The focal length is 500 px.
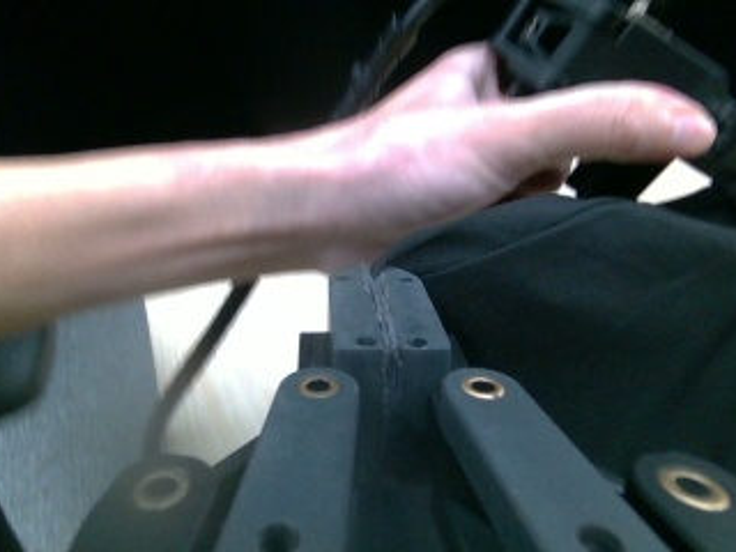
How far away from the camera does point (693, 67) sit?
0.508ft

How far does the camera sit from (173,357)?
1.062 ft

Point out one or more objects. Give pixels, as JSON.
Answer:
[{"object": "garment", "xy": [619, 320]}]

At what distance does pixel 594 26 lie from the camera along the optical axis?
0.489 feet

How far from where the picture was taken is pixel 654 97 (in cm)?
14.2

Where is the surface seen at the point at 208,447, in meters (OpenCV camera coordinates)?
(-0.091, 0.098, 0.279)

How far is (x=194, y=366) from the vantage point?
0.319 m

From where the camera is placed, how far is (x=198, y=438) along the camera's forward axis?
0.283m

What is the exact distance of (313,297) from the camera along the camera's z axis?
1.187 feet

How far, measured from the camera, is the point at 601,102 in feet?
0.484

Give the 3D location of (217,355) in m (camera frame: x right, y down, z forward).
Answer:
(-0.100, 0.053, 0.326)
